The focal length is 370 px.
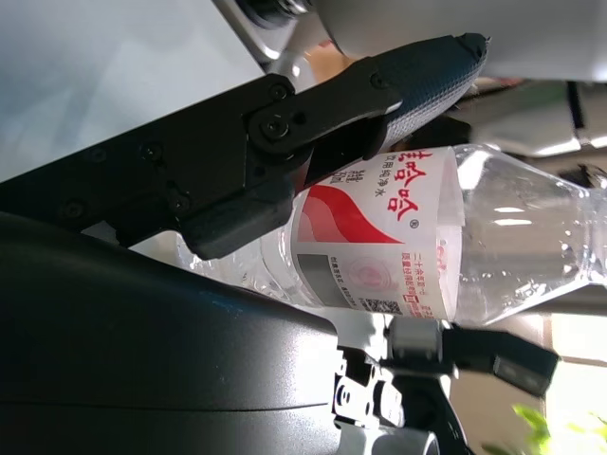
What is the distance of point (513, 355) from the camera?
34.1cm

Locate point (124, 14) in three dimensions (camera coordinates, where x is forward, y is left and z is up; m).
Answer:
(0.149, 0.075, 0.086)

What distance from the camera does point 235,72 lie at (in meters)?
0.205

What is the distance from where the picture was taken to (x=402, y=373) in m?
0.364

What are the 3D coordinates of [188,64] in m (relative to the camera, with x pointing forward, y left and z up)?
(0.177, 0.059, 0.078)

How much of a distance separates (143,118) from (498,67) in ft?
0.786

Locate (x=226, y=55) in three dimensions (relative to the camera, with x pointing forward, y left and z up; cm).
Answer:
(19.8, 4.6, 9.2)

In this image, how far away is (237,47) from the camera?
0.674 feet

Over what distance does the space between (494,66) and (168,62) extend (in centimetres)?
22.0

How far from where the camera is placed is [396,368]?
0.365m

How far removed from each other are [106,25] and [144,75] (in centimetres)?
2.2

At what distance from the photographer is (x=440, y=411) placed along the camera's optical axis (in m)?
0.350

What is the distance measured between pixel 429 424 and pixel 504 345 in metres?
0.103

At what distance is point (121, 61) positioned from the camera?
0.148 metres

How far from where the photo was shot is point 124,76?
150mm

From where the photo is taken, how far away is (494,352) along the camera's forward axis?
1.132 ft
